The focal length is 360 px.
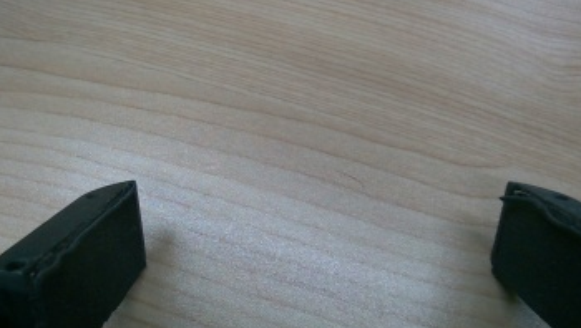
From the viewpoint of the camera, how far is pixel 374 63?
0.126 metres

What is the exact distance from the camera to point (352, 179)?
0.106m

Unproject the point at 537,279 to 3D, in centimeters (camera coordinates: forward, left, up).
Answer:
(7.1, -4.9, -2.3)

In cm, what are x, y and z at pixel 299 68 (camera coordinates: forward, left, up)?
(12.5, -0.3, 3.3)

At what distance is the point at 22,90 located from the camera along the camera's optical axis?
4.72 inches

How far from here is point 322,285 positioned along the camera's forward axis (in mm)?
92

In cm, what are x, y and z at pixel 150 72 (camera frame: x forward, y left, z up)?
(12.4, 4.8, 3.2)

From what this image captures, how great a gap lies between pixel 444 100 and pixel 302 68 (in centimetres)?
4.8

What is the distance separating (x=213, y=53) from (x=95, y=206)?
78 millimetres

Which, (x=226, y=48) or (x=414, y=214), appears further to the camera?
(x=226, y=48)

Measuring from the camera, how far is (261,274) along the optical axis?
0.093m

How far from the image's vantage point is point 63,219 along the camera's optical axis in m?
0.063

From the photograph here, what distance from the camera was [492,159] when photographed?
10.9 centimetres

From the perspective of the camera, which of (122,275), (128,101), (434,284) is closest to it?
(122,275)

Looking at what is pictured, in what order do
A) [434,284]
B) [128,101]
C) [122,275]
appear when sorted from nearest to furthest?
[122,275] < [434,284] < [128,101]

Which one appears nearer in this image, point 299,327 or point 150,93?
point 299,327

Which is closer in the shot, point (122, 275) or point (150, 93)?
point (122, 275)

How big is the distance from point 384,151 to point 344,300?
46 millimetres

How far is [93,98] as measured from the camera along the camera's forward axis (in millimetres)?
118

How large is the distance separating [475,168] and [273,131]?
62mm

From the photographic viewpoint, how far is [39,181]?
0.343ft

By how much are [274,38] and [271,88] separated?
0.075 feet

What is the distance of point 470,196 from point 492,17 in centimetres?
7.7
